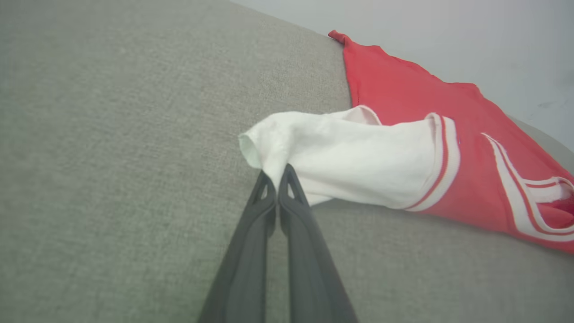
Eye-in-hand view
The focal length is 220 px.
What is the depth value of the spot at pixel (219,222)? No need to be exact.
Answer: The spot at pixel (219,222) sits about 12 centimetres away.
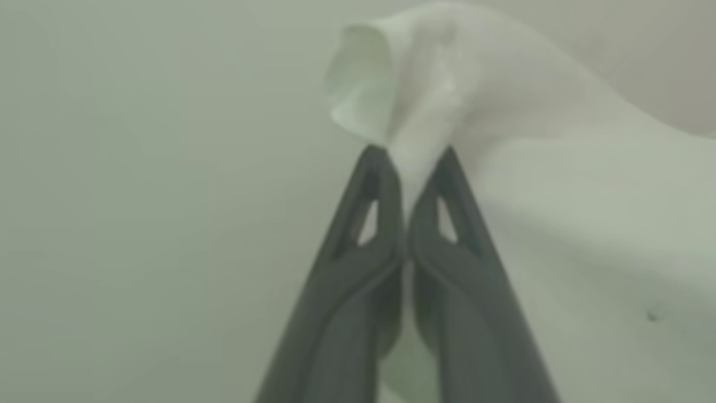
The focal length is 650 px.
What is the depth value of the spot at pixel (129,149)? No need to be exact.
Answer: The spot at pixel (129,149) sits about 31 centimetres away.
